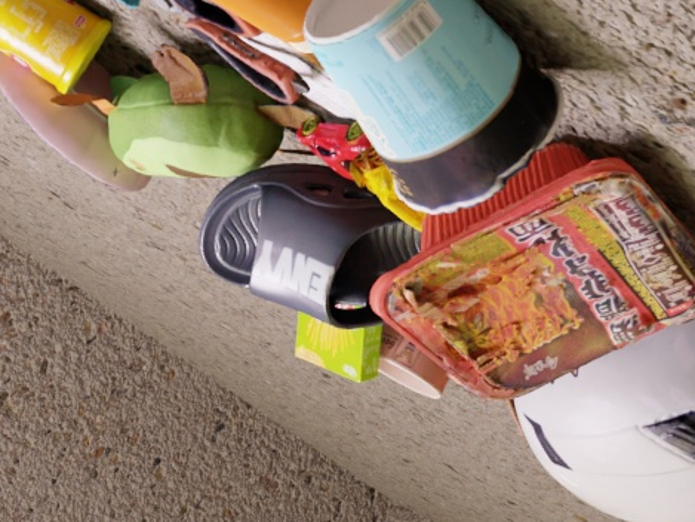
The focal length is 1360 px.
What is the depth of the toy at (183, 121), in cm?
108.2
